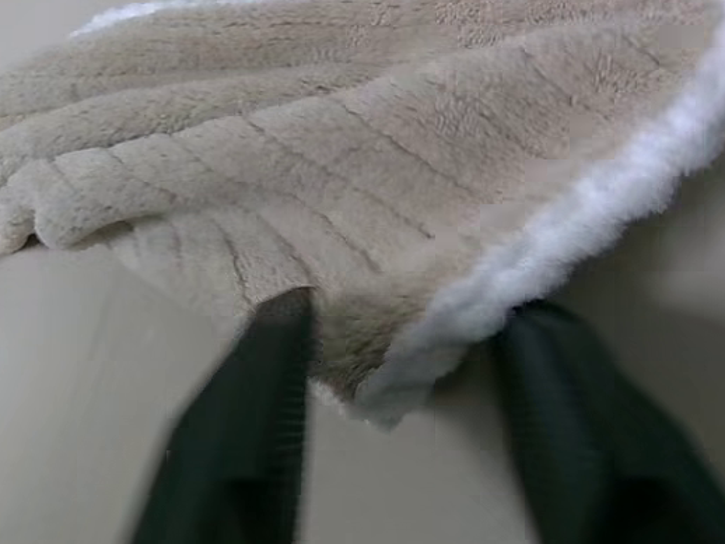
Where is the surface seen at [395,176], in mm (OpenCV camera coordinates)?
(6, -18, 104)

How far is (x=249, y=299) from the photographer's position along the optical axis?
0.366ft

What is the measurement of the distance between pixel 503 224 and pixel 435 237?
0.013 meters

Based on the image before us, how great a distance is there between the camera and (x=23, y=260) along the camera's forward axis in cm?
19.1

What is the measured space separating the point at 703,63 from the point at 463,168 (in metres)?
0.039

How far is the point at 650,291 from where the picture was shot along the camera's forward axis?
0.090m

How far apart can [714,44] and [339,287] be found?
0.071m

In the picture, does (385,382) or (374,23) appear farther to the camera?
(374,23)

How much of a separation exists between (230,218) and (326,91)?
0.118 ft

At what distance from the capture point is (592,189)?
8.2 cm

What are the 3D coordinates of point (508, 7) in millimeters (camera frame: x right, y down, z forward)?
(29, -53, 108)

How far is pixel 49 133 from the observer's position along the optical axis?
14.1 cm

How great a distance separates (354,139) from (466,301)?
4.4cm

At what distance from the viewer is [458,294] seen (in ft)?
0.272

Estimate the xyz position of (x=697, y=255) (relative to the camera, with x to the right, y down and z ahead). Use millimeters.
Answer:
(53, -3, 89)

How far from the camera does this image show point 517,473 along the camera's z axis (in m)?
0.075

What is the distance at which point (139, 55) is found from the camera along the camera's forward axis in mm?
153

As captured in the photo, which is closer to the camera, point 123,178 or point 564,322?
point 564,322

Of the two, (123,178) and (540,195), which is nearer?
(540,195)

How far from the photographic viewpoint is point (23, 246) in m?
0.194
